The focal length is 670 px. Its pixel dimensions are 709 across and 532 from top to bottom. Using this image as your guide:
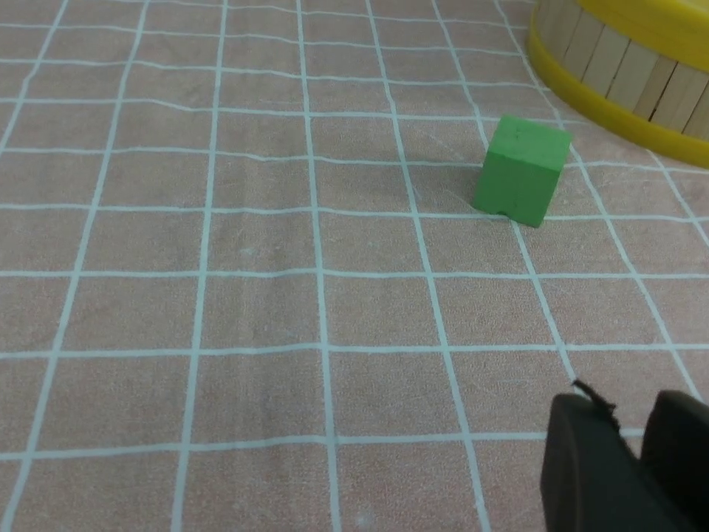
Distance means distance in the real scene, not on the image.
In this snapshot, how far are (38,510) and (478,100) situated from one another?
307 millimetres

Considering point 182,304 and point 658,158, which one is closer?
point 182,304

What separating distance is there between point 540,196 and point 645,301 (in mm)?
65

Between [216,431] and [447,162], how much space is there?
0.624ft

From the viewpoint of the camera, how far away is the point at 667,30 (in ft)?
1.110

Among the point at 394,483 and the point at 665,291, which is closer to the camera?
the point at 394,483

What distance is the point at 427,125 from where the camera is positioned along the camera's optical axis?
0.370 metres

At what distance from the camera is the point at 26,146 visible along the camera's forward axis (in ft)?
1.044

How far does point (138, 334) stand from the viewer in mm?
249

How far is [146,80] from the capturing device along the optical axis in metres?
0.367

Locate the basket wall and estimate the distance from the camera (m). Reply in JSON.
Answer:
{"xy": [668, 88], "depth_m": 0.355}

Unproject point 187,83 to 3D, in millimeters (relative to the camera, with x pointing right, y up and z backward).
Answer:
(-92, 101, -371)

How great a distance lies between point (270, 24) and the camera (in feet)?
1.411

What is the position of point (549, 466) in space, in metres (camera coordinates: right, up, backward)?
(0.033, -0.034, -0.113)

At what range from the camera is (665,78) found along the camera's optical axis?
35.2 cm

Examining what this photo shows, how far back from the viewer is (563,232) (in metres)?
0.318

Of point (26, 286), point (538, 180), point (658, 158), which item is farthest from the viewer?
point (658, 158)

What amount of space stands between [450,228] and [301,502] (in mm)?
150
